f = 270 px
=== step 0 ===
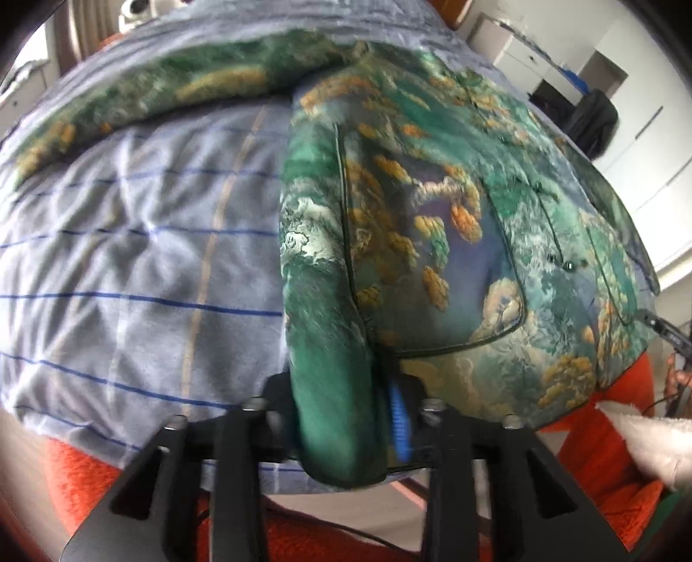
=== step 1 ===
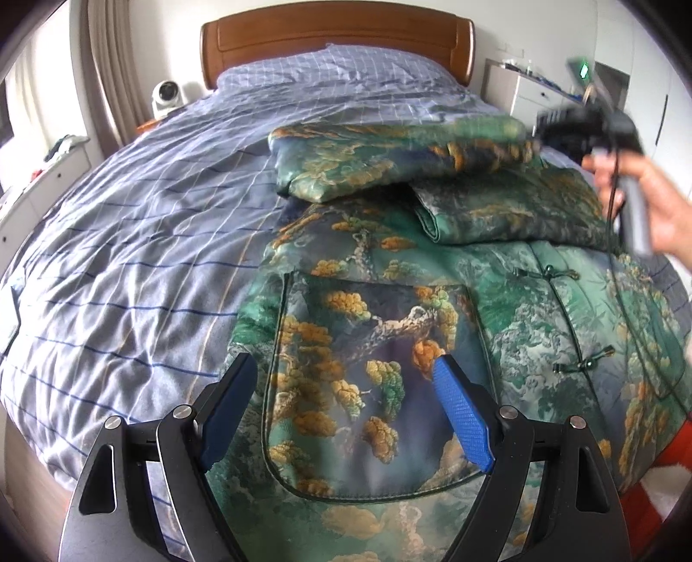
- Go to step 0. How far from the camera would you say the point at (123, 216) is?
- That's 13.4 cm.
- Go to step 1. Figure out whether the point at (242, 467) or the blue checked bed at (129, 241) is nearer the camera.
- The point at (242, 467) is nearer.
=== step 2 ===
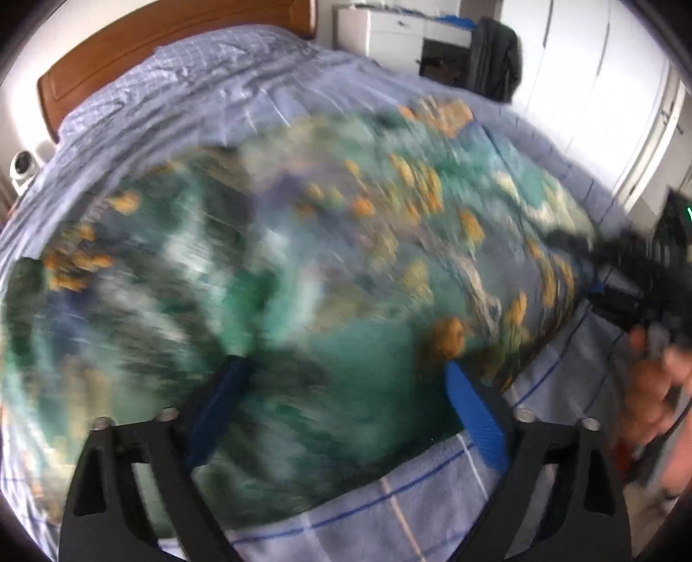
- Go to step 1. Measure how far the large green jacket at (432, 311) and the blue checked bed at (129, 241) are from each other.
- Looks like 34.0 cm.
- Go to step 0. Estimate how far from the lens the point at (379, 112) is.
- The camera is 19.5 cm from the point at (379, 112).
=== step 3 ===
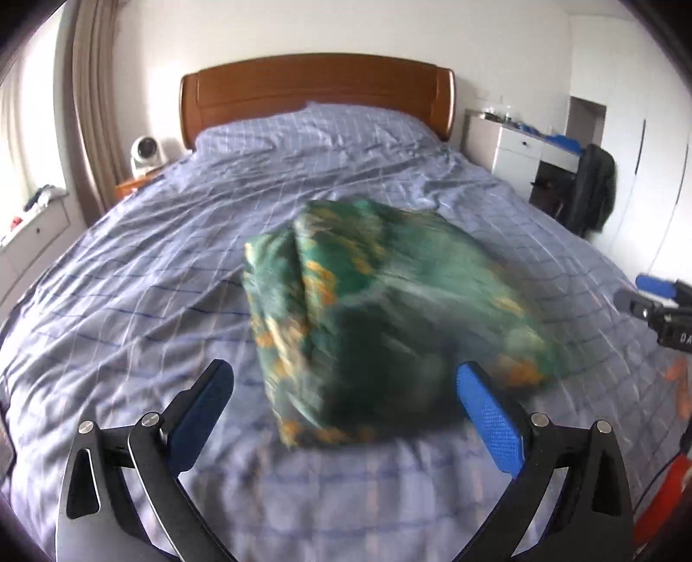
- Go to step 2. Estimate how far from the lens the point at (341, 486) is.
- 9.8 cm from the camera.
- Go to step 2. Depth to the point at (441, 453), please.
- It's 10.7 cm away.
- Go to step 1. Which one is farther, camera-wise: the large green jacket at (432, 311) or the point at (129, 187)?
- The point at (129, 187) is further away.
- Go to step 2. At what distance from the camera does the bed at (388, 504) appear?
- About 9.5 cm.
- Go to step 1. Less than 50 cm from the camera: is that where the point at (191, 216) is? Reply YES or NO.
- YES
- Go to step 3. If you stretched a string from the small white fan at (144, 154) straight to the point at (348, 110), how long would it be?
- About 142.5 cm apart.
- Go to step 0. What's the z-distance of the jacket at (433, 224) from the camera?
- Close to 15.8 cm.
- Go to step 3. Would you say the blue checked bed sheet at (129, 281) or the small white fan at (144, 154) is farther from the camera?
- The small white fan is the farther one.
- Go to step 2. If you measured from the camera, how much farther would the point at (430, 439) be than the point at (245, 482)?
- It's 2.0 cm deeper.
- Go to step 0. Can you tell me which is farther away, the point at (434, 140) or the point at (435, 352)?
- That's the point at (434, 140).
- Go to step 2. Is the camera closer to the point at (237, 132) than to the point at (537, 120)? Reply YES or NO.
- YES
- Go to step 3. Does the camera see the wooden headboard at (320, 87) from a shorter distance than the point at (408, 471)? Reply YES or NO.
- NO
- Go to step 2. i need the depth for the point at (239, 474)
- 8.9 cm, roughly.
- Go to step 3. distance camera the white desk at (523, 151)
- It's roughly 129.8 cm from the lens.
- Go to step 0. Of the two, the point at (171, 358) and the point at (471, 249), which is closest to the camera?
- The point at (171, 358) is closer to the camera.
